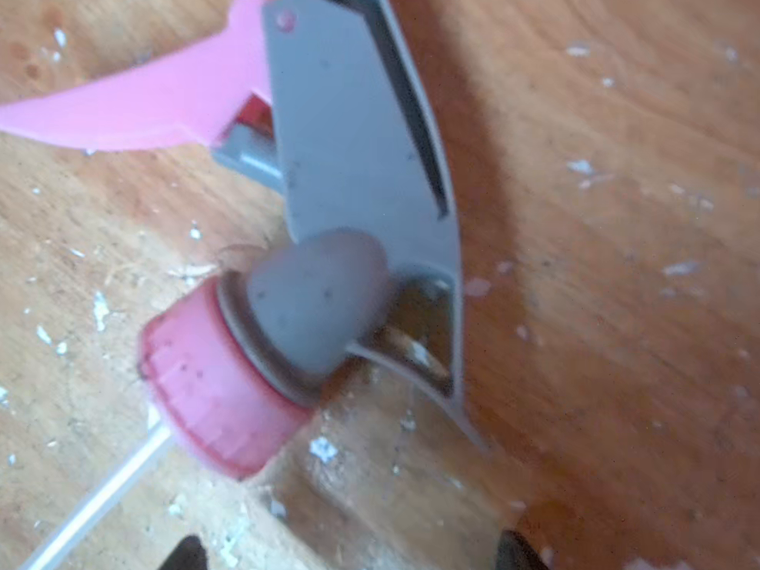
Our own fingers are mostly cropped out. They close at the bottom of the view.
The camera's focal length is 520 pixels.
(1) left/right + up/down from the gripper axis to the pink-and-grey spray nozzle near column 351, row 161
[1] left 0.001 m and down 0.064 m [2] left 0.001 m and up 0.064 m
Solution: 2
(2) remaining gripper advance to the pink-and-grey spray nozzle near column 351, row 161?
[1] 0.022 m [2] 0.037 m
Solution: 1
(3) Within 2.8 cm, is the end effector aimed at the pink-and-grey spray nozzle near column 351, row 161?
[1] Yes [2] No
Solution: 2
